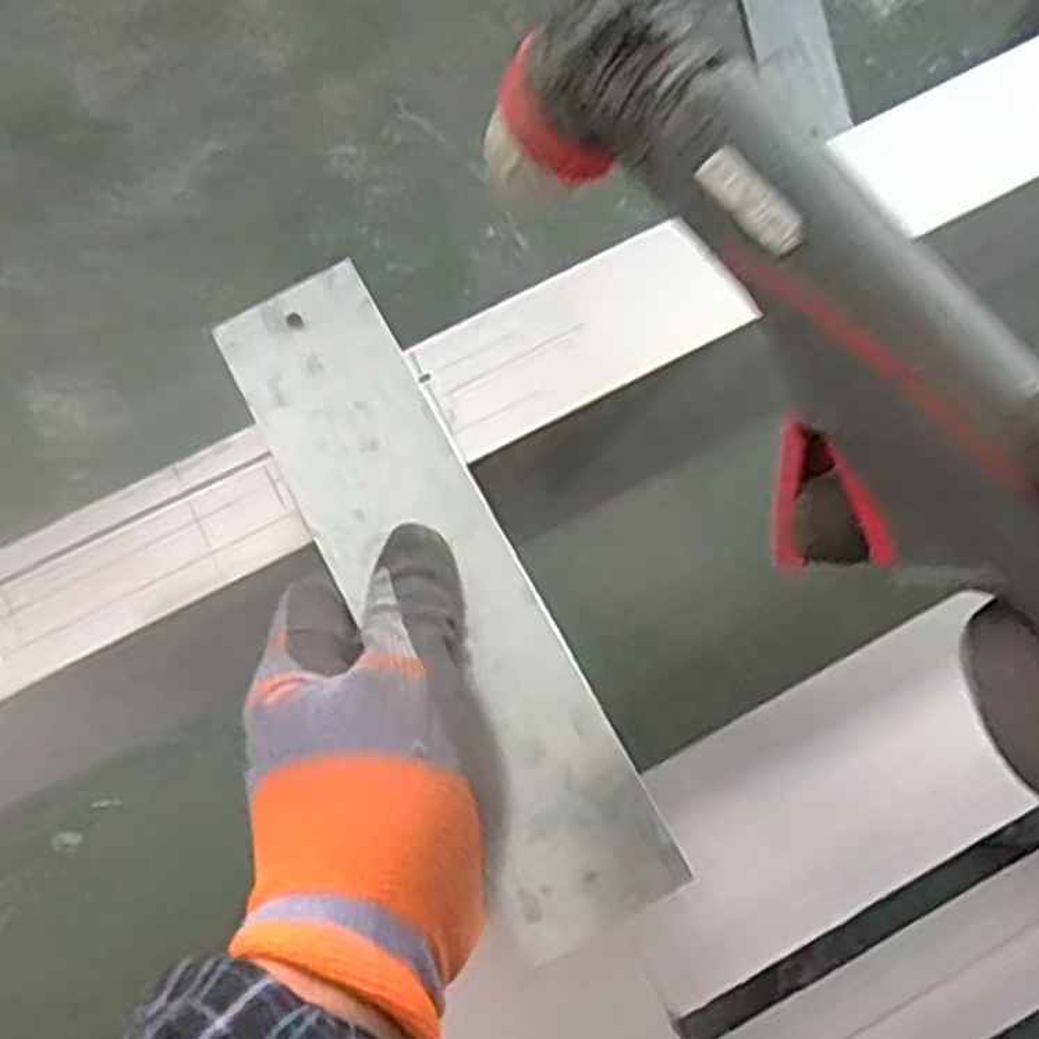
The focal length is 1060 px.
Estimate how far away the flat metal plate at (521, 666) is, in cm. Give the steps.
Opposite edges: (270, 297), (612, 924)
Physical span ≈ 24.1 cm
Span in pixels = √((612 - 270)² + (924 - 297)²) = 714 px
Distance = focal length · physical span / span in pixels = 1060 · 24.1 / 714 = 35.8 cm
